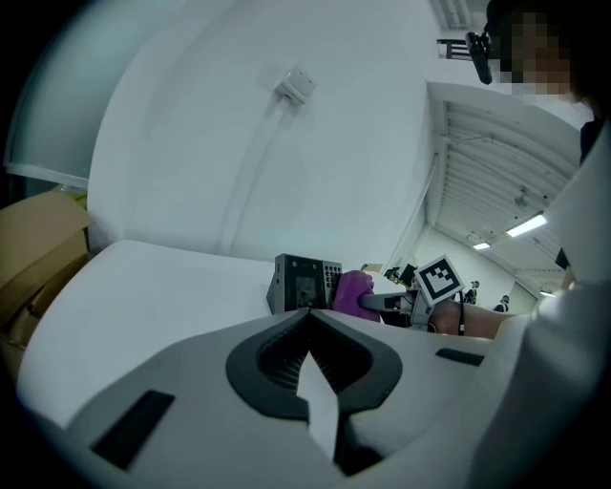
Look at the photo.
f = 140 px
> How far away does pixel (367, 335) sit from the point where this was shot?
6.9 centimetres.
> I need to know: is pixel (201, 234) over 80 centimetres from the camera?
No.
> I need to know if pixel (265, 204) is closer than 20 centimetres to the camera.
No.
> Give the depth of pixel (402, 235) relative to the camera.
172.9 centimetres.
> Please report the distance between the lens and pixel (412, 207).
157.0 centimetres.
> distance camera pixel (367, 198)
74.3 centimetres.
